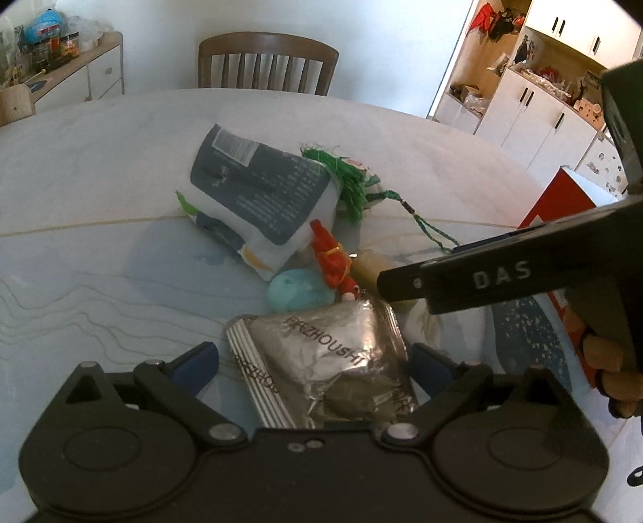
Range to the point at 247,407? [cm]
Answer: That's 13.8 centimetres.
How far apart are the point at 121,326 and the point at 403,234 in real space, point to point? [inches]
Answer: approx 8.9 inches
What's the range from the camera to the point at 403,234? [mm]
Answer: It's roughly 255 millimetres from the lens.
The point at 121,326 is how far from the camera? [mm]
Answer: The point at 121,326 sits about 147 millimetres away.
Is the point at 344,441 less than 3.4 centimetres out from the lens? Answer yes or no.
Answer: No
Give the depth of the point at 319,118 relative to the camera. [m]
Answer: Looks like 0.379 metres.
